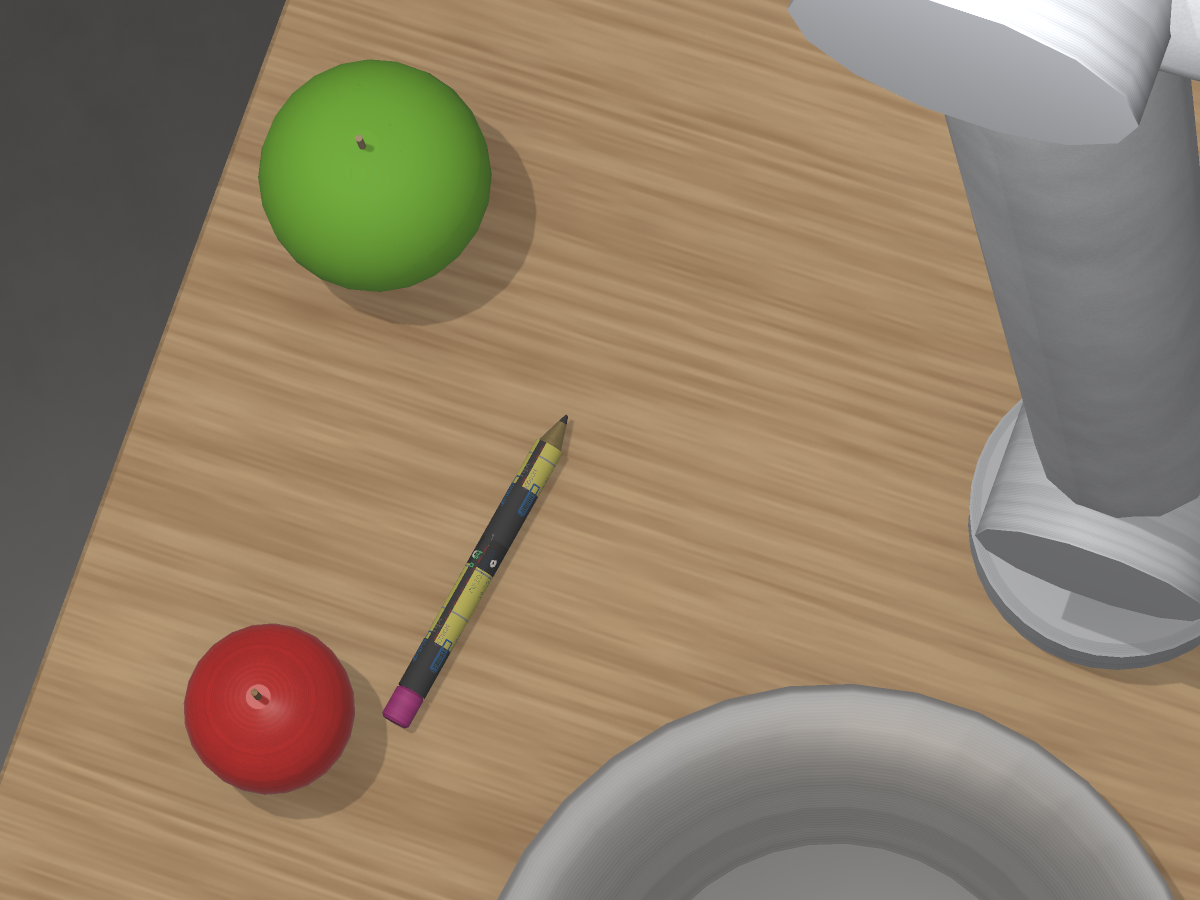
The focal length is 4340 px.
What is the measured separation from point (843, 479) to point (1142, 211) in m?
0.478

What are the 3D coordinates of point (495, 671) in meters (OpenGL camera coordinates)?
(-0.037, -0.079, -1.546)

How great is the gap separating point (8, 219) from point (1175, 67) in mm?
1676

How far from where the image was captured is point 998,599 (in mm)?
1515

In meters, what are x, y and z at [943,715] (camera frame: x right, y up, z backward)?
(0.120, -0.093, -1.515)

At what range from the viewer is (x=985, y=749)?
4.962 ft

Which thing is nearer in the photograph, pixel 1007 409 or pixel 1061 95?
pixel 1061 95

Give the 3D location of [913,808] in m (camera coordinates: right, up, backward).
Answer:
(0.110, -0.125, -1.516)

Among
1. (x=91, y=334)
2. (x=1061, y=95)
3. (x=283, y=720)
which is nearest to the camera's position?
(x=1061, y=95)

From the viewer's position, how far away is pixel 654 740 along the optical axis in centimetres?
151.9

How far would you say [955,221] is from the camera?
1.569m

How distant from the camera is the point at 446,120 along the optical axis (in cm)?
152.2

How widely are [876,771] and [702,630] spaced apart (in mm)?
81

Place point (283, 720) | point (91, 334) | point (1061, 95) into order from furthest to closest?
point (91, 334), point (283, 720), point (1061, 95)

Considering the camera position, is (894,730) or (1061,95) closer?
(1061,95)

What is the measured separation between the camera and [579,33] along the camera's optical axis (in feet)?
5.228

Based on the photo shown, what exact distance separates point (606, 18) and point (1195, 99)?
0.217m

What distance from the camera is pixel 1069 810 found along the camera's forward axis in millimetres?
1506

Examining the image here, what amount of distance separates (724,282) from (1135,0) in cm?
66.7

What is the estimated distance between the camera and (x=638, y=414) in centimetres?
156.2

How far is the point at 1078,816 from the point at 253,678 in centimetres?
29.0

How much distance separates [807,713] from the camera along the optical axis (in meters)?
1.519
